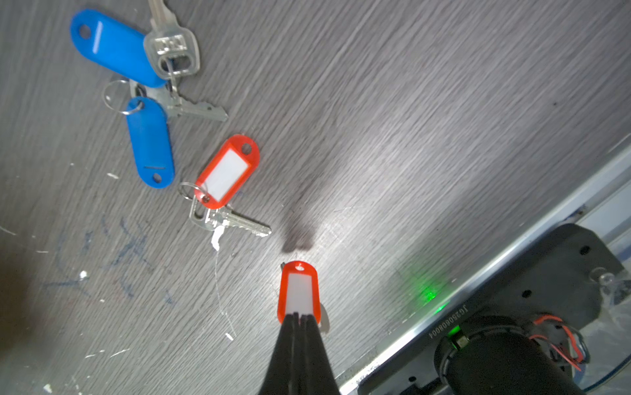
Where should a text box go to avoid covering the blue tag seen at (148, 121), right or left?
Right
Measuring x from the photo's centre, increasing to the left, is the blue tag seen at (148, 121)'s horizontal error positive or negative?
Positive
